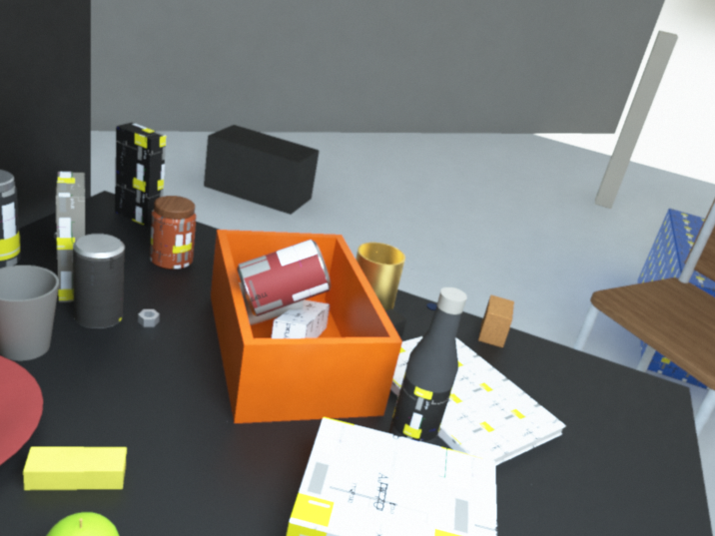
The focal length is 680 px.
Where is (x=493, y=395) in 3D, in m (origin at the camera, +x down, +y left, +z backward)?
(0.183, -0.195, -0.974)

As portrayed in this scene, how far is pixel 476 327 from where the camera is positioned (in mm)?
1163

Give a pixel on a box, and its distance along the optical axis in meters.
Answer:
(391, 507), 0.690 meters

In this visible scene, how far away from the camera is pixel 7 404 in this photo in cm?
79.3

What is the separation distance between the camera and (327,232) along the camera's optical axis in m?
2.982

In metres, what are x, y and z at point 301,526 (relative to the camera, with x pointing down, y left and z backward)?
(0.248, 0.054, -0.652)

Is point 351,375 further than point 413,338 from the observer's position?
No

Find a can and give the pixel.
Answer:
(98, 280)

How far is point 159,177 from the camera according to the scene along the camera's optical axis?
4.076 feet

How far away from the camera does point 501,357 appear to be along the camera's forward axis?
3.590ft

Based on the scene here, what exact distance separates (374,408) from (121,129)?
69.0 cm

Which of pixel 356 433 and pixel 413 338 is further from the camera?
pixel 413 338

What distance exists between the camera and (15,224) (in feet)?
3.401

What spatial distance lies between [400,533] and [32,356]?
533mm

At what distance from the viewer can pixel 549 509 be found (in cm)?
81.8

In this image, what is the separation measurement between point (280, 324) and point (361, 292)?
0.139 m

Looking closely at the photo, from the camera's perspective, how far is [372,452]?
755 mm

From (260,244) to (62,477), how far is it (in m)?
0.463
